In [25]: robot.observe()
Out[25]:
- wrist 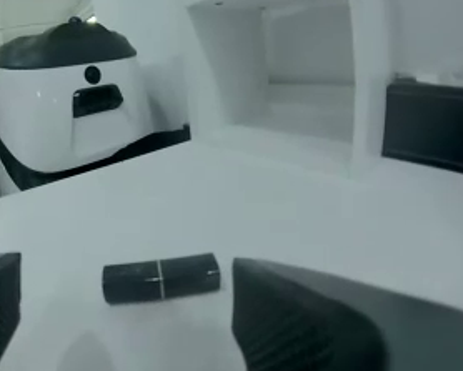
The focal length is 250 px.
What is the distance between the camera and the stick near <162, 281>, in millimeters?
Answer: About 148 millimetres
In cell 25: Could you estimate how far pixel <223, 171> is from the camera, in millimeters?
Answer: About 335 millimetres
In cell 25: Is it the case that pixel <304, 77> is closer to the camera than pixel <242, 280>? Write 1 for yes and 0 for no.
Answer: 0
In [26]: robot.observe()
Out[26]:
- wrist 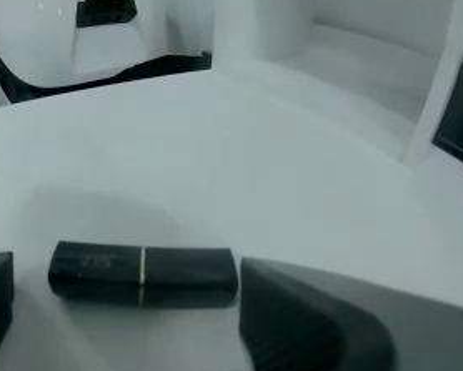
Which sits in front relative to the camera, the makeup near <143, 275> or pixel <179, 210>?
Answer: The makeup near <143, 275>
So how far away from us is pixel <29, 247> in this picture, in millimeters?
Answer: About 99 millimetres
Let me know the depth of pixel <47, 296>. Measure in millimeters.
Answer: About 87 millimetres
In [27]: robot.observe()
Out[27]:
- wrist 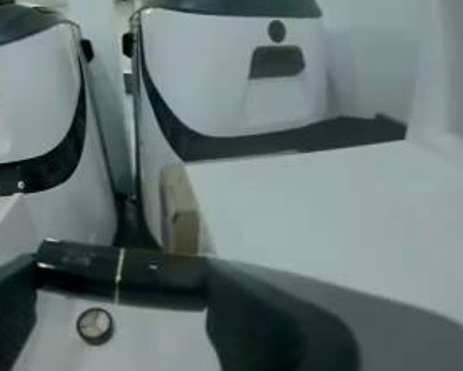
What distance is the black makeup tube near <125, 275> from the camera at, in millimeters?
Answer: About 83 millimetres
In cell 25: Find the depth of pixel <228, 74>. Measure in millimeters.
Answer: About 468 millimetres
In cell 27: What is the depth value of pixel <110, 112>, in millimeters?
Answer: About 1117 millimetres
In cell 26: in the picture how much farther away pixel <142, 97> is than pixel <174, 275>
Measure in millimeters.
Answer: About 163 millimetres
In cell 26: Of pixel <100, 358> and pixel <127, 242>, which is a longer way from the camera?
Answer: Pixel <127, 242>
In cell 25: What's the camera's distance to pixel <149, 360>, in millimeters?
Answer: About 119 millimetres
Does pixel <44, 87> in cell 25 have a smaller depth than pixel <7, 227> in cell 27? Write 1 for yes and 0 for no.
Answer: 0
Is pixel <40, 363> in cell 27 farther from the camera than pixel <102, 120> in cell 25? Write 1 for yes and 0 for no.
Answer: 0
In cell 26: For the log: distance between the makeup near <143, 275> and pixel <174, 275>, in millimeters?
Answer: About 11 millimetres
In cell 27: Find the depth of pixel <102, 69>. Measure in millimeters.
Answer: About 1001 millimetres
